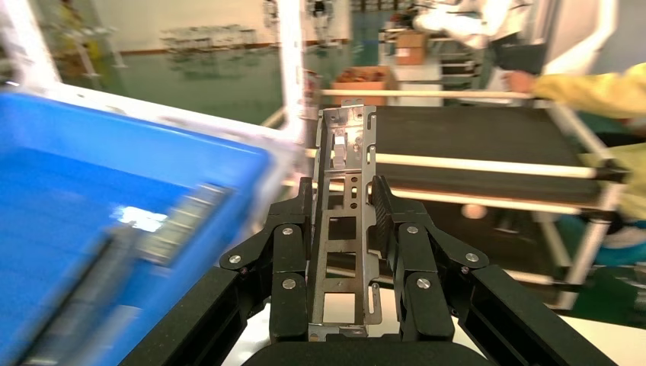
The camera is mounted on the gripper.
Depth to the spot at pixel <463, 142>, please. 1143 mm
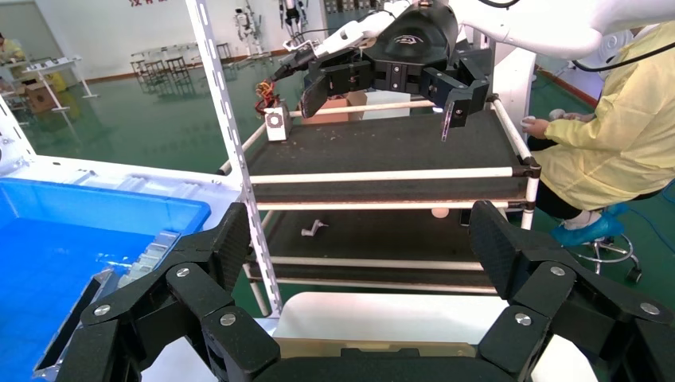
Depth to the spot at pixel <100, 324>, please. 87 mm
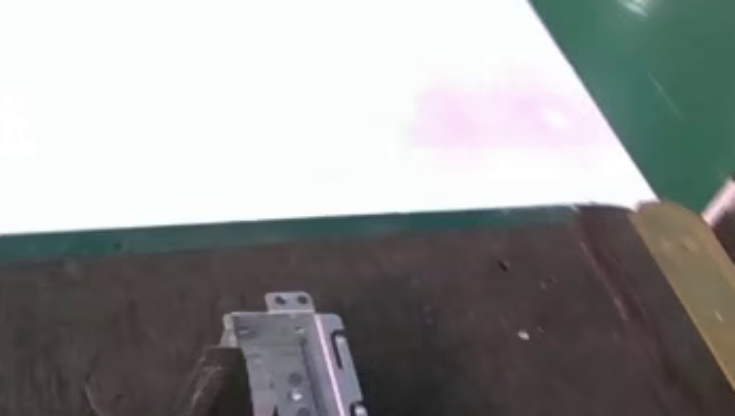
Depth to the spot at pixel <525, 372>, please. 316 mm
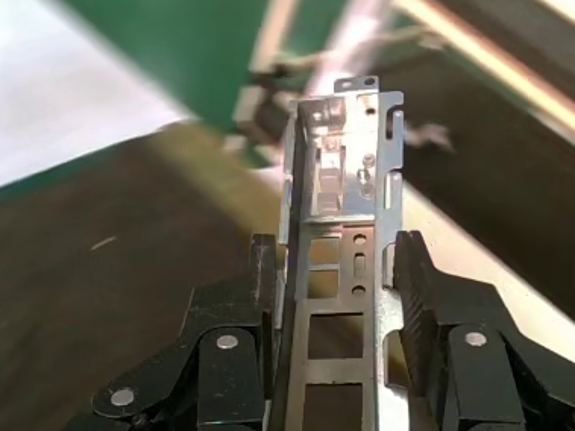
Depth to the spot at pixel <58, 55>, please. 673 mm
